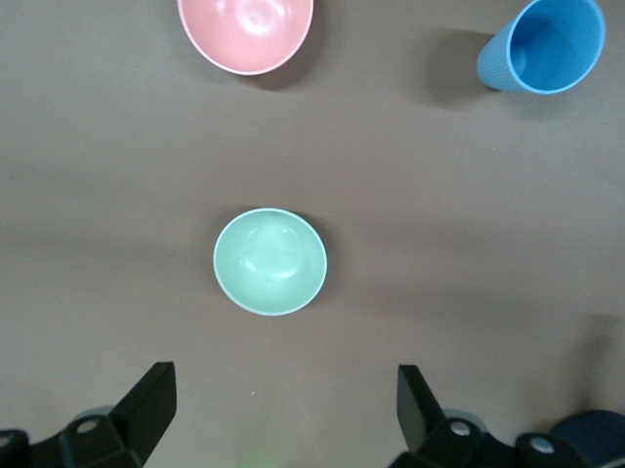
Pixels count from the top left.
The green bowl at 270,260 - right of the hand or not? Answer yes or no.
No.
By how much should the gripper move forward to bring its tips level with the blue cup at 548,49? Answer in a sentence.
Measured along the approach axis, the fingertips are short of the blue cup at 548,49 by 24.9 centimetres.
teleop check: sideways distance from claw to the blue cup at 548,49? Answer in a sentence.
To line the gripper up with the blue cup at 548,49, it needs to move 25.5 centimetres to the right.
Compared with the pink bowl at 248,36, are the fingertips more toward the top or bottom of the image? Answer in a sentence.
The fingertips are closer to the bottom edge than the pink bowl at 248,36.
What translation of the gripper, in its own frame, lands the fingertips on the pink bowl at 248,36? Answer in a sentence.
It's 6.1 centimetres to the left, 25.1 centimetres up and 28.7 centimetres forward in the gripper's frame.
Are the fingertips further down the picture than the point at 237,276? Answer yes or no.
Yes.
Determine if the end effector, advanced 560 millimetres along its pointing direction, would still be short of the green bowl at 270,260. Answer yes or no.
No.
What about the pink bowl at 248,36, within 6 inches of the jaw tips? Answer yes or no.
No.
